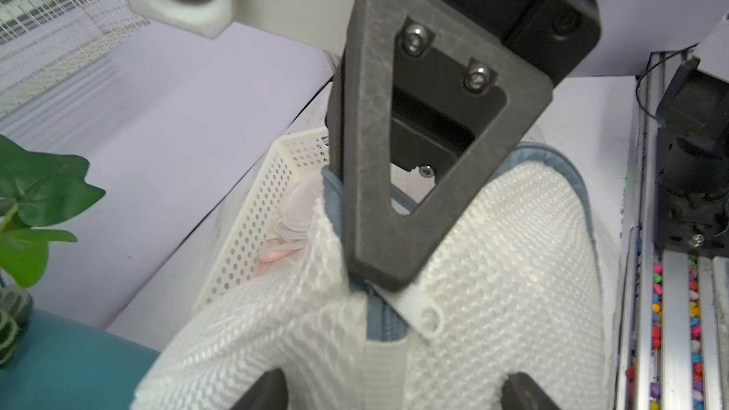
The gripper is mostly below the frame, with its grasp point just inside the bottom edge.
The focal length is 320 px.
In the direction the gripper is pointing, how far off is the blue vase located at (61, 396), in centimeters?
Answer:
10.8 cm
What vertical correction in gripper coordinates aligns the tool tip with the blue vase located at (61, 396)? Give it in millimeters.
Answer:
down: 160 mm
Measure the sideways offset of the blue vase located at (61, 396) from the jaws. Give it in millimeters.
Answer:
left: 277 mm
